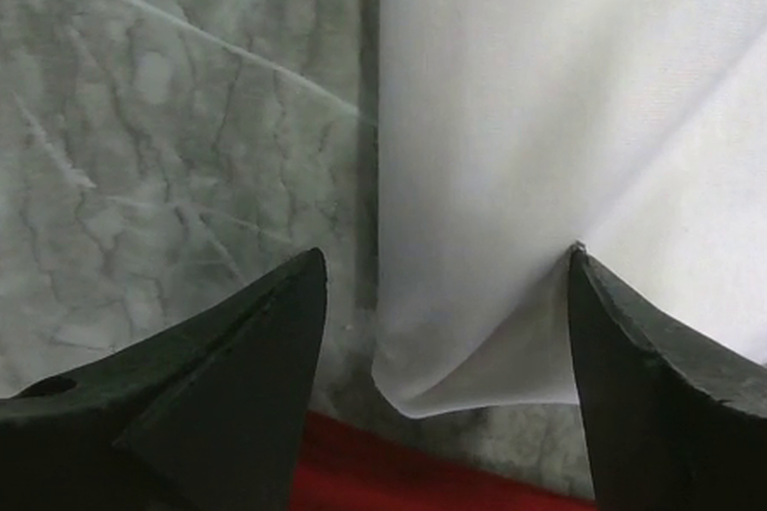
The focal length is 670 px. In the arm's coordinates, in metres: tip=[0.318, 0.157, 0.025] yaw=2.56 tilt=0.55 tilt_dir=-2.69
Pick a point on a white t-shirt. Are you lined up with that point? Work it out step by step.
White t-shirt: pixel (689, 14)
Going straight down, the gripper lands at: (442, 268)
Error right in the image ≈ 0.045 m
Error up in the image ≈ 0.056 m
Image right, in the arm's axes = (cos(yaw), sin(yaw)) = (cos(2.56), sin(2.56)) = (-0.836, 0.549)
Image up, in the arm's axes = (-sin(yaw), cos(yaw)) = (-0.549, -0.836)
Move = error right × image right + error up × image up = 0.045 × (-0.836, 0.549) + 0.056 × (-0.549, -0.836) = (-0.068, -0.022) m
Target = tip + move = (0.318, 0.157) + (-0.068, -0.022) = (0.250, 0.135) m
Length of the move = √((-0.068)² + (-0.022)²) = 0.071 m
Lined up (within 0.02 m)? 0.071 ≥ 0.02, so no
